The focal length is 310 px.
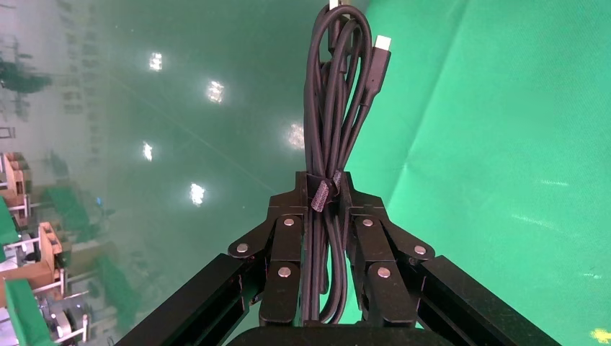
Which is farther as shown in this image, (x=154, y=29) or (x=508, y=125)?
(x=154, y=29)

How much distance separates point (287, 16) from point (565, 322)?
45.5 centimetres

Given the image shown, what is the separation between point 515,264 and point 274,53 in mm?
379

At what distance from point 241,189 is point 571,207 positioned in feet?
1.37

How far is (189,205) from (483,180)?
0.52 meters

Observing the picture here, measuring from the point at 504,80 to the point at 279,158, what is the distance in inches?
11.12

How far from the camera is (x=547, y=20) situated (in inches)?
10.60

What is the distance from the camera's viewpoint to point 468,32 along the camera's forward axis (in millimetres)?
305

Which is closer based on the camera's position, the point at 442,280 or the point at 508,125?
the point at 442,280

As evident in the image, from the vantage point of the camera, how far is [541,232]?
0.30 m

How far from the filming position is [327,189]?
148mm

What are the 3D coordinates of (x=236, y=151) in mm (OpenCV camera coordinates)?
(-113, -41, 508)

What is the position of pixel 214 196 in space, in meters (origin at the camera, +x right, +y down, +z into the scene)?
(-0.167, 0.036, 0.569)

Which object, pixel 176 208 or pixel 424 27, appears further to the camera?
pixel 176 208

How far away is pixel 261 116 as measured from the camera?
1.505 feet

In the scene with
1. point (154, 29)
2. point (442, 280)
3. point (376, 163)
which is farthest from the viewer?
point (154, 29)

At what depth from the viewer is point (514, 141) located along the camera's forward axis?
0.30 metres

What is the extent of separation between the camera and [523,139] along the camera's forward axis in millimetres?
295

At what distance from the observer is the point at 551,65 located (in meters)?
0.27

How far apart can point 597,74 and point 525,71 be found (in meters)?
0.05

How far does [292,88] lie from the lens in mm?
414

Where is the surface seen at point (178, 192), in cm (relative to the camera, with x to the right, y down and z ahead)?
(-26.5, 3.3, 64.8)

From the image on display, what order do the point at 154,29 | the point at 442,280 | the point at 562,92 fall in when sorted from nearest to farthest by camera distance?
1. the point at 442,280
2. the point at 562,92
3. the point at 154,29
